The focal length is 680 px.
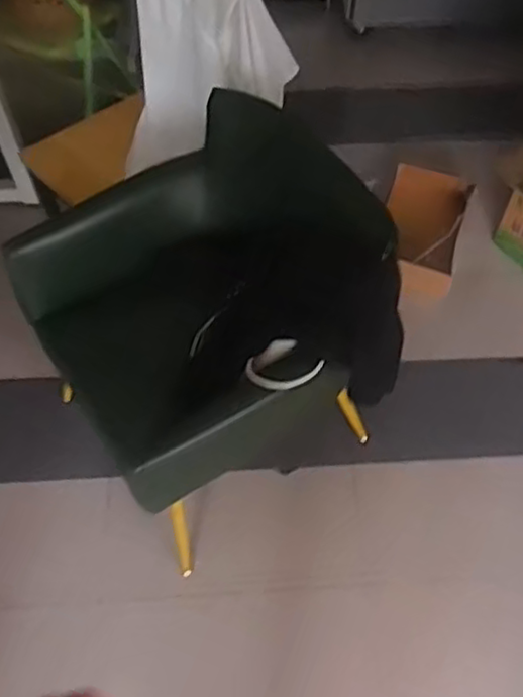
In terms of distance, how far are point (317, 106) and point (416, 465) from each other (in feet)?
4.329

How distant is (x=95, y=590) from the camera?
1.594m

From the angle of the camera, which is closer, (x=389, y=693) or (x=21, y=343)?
(x=389, y=693)

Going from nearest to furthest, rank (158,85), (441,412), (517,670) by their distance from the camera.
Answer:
(517,670) < (158,85) < (441,412)

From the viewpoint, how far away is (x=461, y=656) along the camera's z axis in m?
1.473

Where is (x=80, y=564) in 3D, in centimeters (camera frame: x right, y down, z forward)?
(-43.2, 51.5, 162.4)

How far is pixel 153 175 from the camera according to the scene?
1.474 metres

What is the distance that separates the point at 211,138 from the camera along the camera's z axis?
4.732 ft

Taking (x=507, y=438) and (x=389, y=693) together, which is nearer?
(x=389, y=693)

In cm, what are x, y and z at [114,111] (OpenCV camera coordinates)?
(-38.3, -61.8, 180.7)

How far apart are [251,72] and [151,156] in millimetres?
315

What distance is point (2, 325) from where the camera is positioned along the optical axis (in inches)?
81.98

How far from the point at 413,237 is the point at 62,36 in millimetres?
1267

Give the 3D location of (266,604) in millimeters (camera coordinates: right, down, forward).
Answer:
(11, 604, 1588)

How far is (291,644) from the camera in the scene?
5.106ft

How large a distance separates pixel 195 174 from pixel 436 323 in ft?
3.192

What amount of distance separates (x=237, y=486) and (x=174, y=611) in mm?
322

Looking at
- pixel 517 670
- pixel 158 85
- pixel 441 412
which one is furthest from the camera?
pixel 441 412

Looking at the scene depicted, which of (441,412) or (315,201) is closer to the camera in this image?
(315,201)

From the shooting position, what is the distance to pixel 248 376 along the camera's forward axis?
1.196m

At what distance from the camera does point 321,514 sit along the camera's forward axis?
1.645m

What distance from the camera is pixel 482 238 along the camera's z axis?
2.086 meters

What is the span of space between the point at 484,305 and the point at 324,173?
0.846 metres
